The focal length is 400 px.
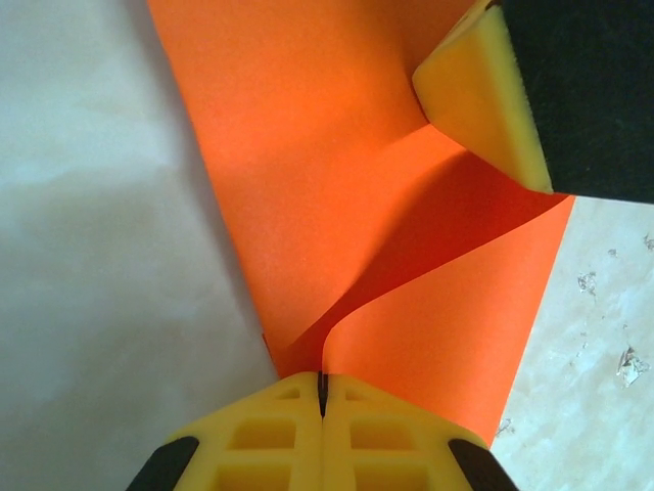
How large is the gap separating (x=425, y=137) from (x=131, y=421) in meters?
0.093

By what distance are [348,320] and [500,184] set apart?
0.056 meters

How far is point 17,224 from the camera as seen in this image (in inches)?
2.84

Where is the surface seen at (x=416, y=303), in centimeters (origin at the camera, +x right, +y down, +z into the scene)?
(2.4, 1.4, 10.1)

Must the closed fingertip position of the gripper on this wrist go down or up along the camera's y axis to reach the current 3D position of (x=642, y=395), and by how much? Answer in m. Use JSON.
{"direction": "down", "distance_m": 0.020}

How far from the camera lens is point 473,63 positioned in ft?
0.229

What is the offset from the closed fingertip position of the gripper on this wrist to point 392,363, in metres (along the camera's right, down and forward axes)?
(0.017, -0.006, 0.005)

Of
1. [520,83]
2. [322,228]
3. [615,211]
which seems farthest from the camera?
[615,211]

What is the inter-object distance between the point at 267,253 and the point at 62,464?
57 millimetres

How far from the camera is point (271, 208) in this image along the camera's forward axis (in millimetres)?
86

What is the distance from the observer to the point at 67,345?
0.076 meters

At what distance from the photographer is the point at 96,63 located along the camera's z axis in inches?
2.97

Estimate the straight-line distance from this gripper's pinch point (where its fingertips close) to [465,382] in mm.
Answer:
41

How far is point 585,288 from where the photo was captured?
5.23 inches

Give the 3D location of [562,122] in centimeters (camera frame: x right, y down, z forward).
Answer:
(4.1, -2.1, 6.7)

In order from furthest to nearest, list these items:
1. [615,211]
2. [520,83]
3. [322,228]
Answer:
[615,211], [322,228], [520,83]

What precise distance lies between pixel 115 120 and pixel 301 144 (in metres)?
0.037

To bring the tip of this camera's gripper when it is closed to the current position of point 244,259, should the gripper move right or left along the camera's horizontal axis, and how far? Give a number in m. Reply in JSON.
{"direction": "left", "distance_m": 0.017}

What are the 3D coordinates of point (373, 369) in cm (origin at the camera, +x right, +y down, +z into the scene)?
(1.3, 2.9, 9.7)

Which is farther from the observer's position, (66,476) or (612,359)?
(612,359)

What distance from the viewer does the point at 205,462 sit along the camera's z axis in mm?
58

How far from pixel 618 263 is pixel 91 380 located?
0.532 feet

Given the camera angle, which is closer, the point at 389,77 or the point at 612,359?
the point at 389,77

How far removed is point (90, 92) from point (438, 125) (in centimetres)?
7.5

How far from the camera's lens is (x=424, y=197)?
10.2 centimetres

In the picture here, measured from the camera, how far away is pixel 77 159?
75mm
